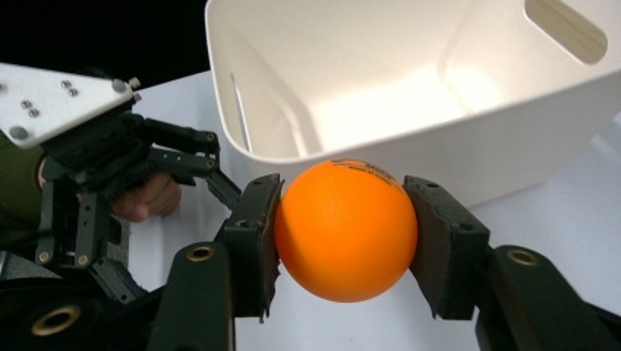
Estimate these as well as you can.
does the camera sit more than 60 centimetres from the point at x=380, y=43
Answer yes or no.
no
quick check: the point at x=132, y=186 or the point at x=280, y=139 closer to cam?
the point at x=132, y=186
camera to the point at x=251, y=258 distance pls
Report lengths in centimeters.
6.2 centimetres
How distant is the point at x=251, y=258 from the point at x=369, y=312, in centimeters?
21.1 centimetres
What is the depth value of the point at x=590, y=164, in centimeters?
28.5 centimetres
What's the range from the camera to the point at x=369, y=312, in centimeters?
24.4 centimetres
